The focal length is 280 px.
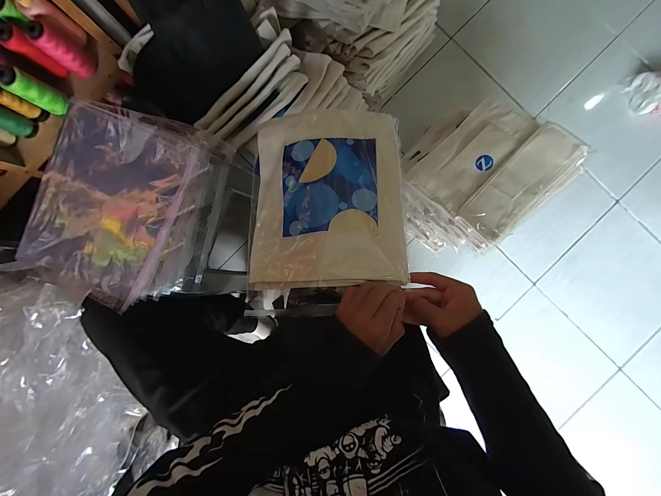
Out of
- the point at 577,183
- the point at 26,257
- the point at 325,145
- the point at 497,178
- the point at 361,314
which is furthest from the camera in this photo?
the point at 577,183

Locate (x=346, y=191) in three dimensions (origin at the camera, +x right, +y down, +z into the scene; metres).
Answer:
(0.024, -0.083, 0.406)

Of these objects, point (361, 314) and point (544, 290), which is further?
point (544, 290)

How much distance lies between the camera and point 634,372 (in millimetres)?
934

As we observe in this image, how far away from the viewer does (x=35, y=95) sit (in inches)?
21.57

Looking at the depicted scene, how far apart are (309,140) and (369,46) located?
451mm

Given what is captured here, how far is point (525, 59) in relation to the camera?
96.7 cm

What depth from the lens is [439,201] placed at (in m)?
0.630

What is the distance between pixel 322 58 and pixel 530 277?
3.073ft

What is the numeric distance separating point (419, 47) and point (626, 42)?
725 mm

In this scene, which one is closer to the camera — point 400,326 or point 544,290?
point 400,326

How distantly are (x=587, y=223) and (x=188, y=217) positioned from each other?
1.207 meters

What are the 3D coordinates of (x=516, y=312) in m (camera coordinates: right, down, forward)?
(0.640, 0.223, 0.960)

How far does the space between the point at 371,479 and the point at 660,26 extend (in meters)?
1.623

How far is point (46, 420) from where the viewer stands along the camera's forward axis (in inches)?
20.85

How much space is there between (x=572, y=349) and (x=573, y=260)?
30.8 centimetres

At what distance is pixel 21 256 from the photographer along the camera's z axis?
1.568ft

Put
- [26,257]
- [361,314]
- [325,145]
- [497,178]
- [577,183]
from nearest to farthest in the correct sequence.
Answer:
[361,314] < [325,145] < [26,257] < [497,178] < [577,183]

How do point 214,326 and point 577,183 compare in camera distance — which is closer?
point 214,326

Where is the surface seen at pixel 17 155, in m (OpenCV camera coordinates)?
(-0.700, -0.206, 0.625)

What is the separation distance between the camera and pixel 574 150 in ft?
1.870

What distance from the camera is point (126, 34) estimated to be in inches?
24.31

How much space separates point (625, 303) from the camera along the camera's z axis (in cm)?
96.3
